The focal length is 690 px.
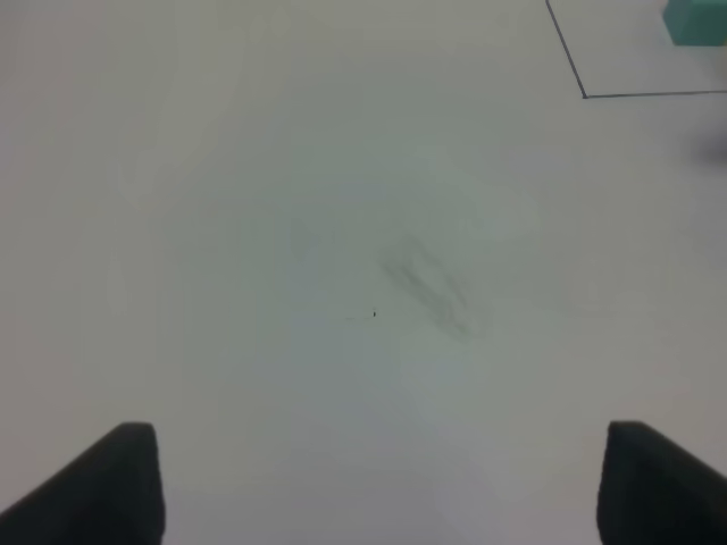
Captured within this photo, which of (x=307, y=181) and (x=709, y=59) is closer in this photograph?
(x=307, y=181)

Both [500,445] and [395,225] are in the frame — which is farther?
[395,225]

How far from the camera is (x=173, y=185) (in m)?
0.46

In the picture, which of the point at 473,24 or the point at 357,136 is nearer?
the point at 357,136

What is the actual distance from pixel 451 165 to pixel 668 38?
229mm

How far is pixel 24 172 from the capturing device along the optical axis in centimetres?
46.9

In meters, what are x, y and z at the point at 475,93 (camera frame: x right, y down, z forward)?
(0.084, -0.131, 0.516)

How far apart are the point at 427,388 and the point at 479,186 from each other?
15.4 cm

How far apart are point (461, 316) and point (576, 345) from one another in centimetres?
6.6

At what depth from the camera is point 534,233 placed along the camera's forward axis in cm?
44.1

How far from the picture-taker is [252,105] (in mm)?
508

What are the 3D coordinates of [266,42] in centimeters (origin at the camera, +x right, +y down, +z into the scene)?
(-7.6, -17.9, 54.9)

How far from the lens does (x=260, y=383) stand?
14.98 inches

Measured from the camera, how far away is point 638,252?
0.43 m

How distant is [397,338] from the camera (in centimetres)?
39.7

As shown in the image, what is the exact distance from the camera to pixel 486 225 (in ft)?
1.46

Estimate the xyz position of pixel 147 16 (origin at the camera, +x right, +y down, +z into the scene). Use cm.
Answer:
(-17.5, -20.5, 56.7)

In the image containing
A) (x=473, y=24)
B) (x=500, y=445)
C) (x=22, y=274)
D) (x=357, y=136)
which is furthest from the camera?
(x=473, y=24)

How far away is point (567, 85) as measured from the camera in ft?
1.71

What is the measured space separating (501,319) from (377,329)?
73 mm

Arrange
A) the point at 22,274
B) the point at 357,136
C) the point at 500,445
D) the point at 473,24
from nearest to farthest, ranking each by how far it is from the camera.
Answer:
the point at 500,445 < the point at 22,274 < the point at 357,136 < the point at 473,24

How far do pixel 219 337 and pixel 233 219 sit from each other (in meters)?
0.09

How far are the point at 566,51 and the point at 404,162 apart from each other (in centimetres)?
17.6
